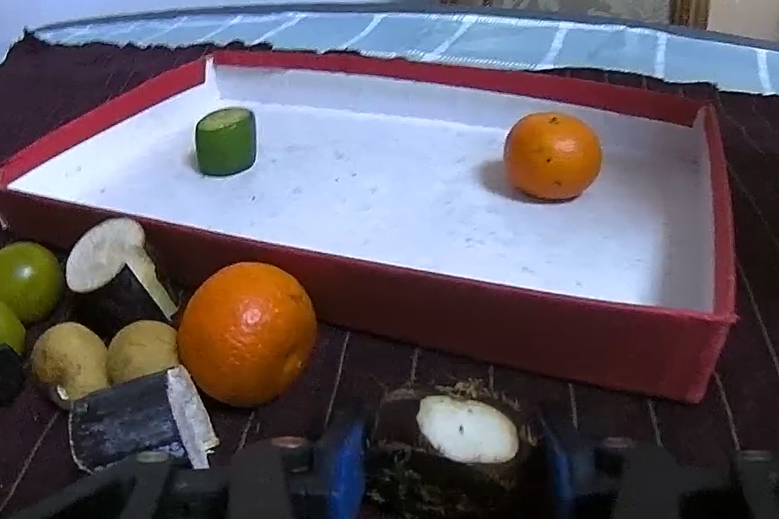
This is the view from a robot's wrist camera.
Check this for me: is the small orange at 552,155 narrower than 6 cm? Return a boolean.
Answer:
True
Given that the red tray at 390,305 won't move, must the small orange at 552,155 go left or right to reach it?
Answer:
Left.
Toward the red tray at 390,305, does the small orange at 552,155 need to move up or down in the image?
Answer:
Down.
